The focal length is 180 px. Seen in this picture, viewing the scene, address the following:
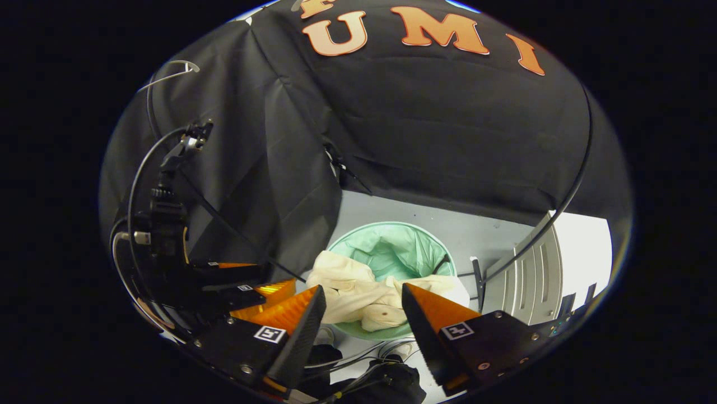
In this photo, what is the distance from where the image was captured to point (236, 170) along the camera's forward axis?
694 millimetres

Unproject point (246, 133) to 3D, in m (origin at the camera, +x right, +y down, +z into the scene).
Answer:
(-0.552, -0.401, 0.675)

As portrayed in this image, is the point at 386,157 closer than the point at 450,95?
No

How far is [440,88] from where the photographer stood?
53.2 centimetres

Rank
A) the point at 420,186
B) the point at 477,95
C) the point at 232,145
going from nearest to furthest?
the point at 477,95, the point at 232,145, the point at 420,186

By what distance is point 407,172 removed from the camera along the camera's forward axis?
88.4cm

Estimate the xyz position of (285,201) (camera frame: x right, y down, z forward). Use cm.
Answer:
(-40.8, -2.8, 92.3)

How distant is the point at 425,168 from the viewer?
83.0cm

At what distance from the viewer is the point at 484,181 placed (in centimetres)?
72.8

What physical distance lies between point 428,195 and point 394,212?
0.743 feet

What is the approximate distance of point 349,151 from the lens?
3.034ft

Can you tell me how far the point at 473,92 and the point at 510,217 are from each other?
72.8 cm

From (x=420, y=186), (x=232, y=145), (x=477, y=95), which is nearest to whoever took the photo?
(x=477, y=95)

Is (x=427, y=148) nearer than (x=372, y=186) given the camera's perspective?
Yes

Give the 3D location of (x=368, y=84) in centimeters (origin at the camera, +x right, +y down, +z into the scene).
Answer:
(4.0, -61.3, 62.5)

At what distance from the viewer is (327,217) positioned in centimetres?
104.8

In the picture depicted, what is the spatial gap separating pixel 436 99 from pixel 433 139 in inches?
8.49

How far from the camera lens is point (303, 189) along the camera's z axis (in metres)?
0.961

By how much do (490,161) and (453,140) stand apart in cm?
21.7

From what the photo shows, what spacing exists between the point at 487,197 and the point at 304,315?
990mm

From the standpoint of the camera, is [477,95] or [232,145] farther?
[232,145]

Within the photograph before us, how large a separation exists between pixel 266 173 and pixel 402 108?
745 mm

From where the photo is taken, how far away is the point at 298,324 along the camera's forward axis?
82 mm
